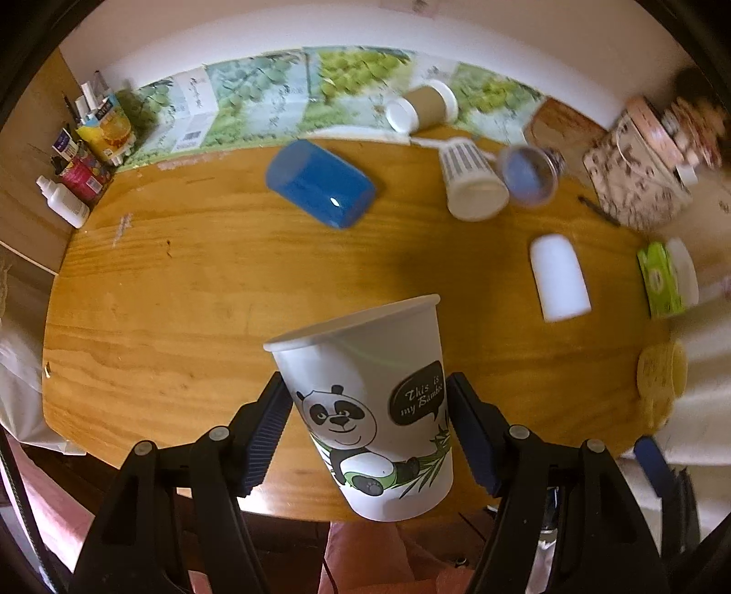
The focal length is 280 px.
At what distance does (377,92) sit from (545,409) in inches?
19.28

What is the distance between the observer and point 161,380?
0.236 m

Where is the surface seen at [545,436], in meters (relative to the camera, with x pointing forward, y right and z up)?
(0.252, 0.210, -0.154)

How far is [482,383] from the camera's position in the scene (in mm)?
264

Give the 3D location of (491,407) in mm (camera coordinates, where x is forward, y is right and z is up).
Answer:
(86, 43, -36)

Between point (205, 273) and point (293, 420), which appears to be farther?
point (205, 273)

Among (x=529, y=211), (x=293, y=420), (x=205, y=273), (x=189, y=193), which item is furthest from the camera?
(x=529, y=211)

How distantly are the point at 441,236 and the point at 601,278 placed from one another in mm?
275

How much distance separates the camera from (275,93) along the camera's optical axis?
12.81 inches

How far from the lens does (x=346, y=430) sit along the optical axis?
84 mm

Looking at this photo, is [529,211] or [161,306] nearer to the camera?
[161,306]

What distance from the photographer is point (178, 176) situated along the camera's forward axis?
0.300 metres

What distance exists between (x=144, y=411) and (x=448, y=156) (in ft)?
1.499

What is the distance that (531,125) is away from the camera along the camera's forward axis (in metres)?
0.350

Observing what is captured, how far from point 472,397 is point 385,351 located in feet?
0.134

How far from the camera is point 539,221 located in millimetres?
324

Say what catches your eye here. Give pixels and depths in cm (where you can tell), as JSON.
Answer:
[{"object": "clear cup", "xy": [530, 173]}, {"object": "striped cup", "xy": [473, 185], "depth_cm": 26.3}, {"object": "white cup", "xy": [560, 276], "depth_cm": 25.1}, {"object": "brown cup", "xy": [423, 107], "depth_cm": 29.1}, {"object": "bench", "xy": [183, 283], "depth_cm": 26.5}, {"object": "panda cup", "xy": [366, 402], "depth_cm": 8.1}]

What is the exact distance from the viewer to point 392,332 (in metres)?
0.080
